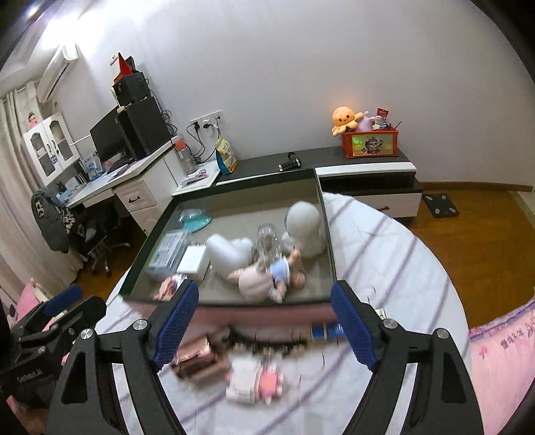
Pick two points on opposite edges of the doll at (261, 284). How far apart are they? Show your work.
Real size ≈ 7.2 cm
Edge pixels: (240, 292), (300, 271)
Size in pixels = √((300 - 240)² + (292 - 271)²) = 64 px
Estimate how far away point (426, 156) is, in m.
1.093
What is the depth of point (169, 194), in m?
1.232
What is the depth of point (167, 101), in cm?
115.8
